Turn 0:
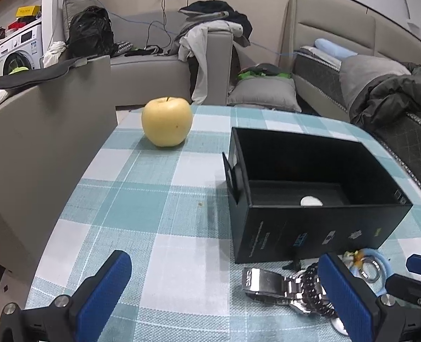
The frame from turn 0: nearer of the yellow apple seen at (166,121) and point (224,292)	point (224,292)
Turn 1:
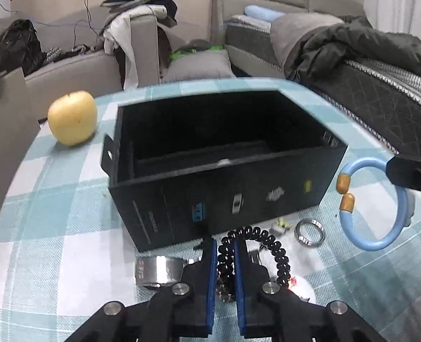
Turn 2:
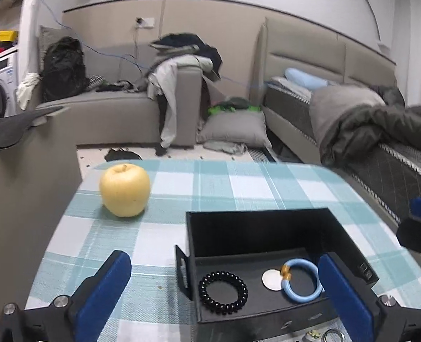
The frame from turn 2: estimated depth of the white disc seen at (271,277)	225 mm
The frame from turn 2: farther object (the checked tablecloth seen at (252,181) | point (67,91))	point (67,91)
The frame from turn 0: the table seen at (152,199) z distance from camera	238 mm
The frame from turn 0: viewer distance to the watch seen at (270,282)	141 mm
